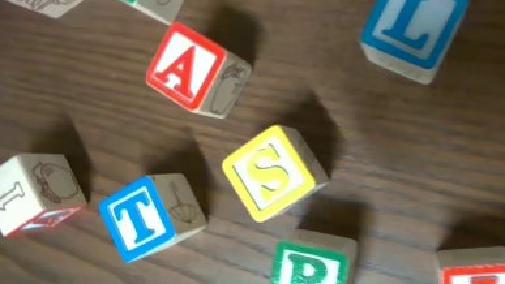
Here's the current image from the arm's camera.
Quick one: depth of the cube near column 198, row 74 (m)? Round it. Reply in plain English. Measured from the camera, the cube near column 198, row 74 is 0.18 m away.
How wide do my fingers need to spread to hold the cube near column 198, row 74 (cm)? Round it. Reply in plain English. In reality, the cube near column 198, row 74 is 4 cm wide.
